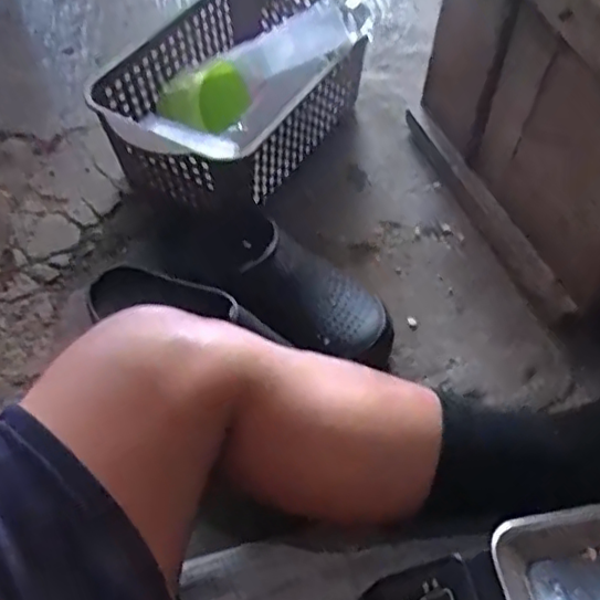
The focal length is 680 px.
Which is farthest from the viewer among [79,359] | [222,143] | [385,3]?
[385,3]

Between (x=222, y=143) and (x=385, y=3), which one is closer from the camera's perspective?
(x=222, y=143)

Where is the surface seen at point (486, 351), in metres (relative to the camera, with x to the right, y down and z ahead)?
(0.190, 0.053, 0.695)

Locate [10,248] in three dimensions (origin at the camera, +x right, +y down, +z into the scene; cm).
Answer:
(-34.7, -6.2, 81.2)

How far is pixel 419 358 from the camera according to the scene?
690 millimetres

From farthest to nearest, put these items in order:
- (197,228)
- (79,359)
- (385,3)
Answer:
(385,3), (197,228), (79,359)

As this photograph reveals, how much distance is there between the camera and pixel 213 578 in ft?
1.814

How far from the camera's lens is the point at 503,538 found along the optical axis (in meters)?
0.470

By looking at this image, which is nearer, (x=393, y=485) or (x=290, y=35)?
(x=393, y=485)

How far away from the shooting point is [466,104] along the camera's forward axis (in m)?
0.763

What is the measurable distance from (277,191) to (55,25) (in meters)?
0.496

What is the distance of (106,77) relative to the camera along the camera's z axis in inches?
30.83

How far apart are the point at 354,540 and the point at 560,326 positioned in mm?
312

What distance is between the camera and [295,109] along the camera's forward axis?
2.431 feet

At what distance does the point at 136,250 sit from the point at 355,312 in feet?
0.956

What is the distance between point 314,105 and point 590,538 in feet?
1.754

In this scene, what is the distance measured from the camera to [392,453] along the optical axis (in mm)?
524

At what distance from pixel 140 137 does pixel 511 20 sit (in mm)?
387

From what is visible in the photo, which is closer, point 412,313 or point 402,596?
point 402,596

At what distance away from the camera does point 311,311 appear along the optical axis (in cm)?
67.5

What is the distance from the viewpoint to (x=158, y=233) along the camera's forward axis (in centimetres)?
80.5

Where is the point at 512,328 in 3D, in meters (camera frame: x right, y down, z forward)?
(0.219, 0.030, 0.704)

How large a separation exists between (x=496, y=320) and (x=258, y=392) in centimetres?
31.7
